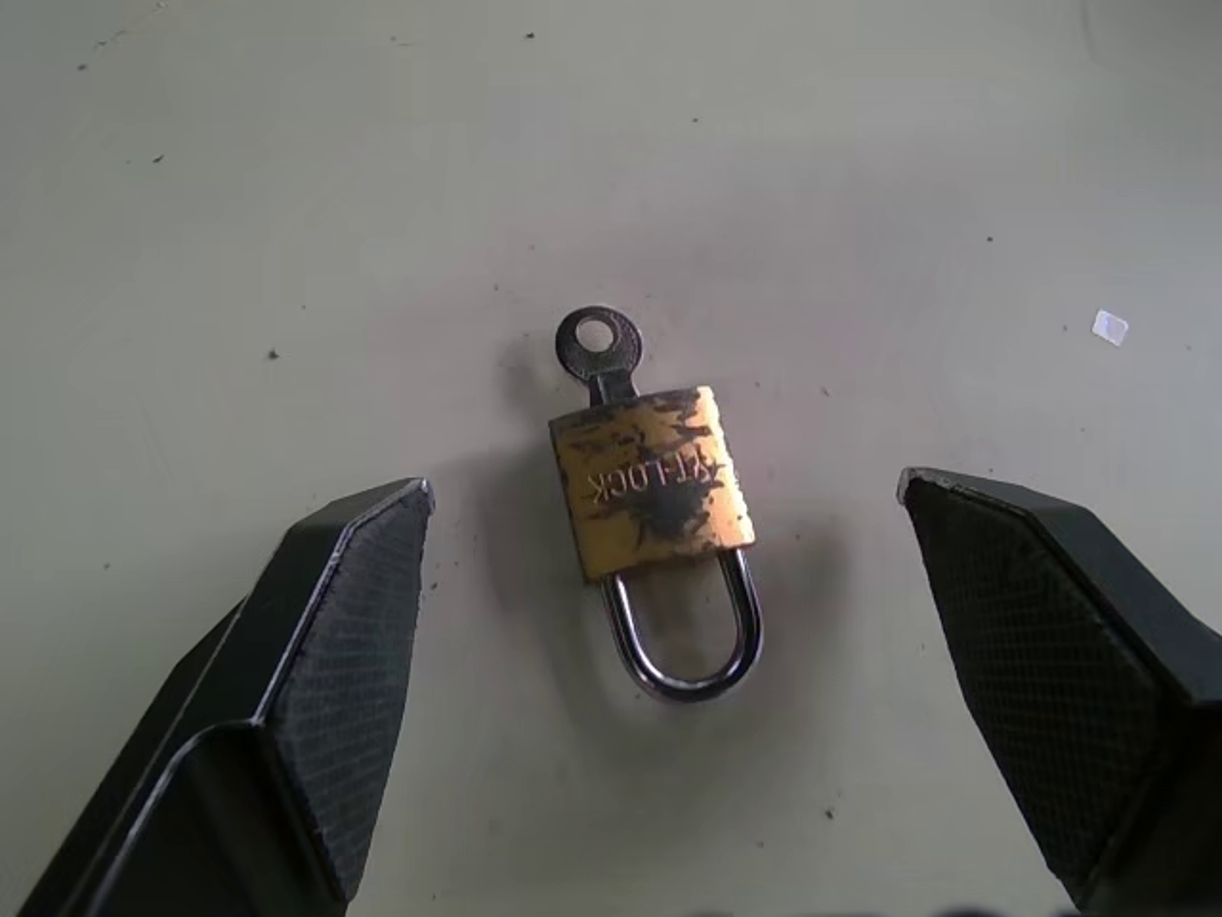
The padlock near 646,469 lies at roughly 10.0cm from the camera.
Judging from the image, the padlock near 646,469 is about 5.8cm long.
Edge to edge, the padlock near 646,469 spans 2.3cm.
